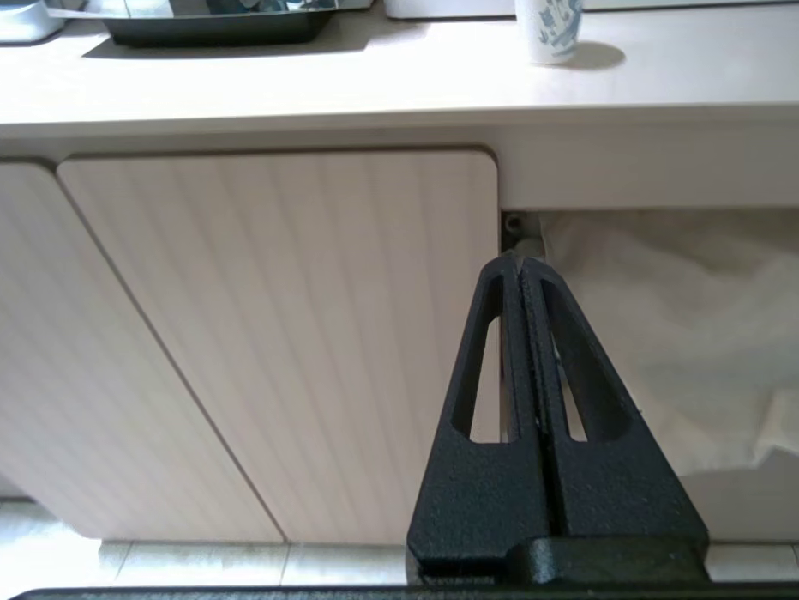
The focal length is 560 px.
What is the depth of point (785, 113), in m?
0.453
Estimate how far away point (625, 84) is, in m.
0.481
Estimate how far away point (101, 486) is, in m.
0.925
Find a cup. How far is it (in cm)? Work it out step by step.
Pixel: (543, 17)
Endpoints: (518, 23), (579, 23)
Size in the image = 579 − 518 = 61 px
Actual size ≈ 5.4 cm
Distance from the camera = focal length × actual size / size in the image = 560 × 5.4 / 61 = 49.6 cm
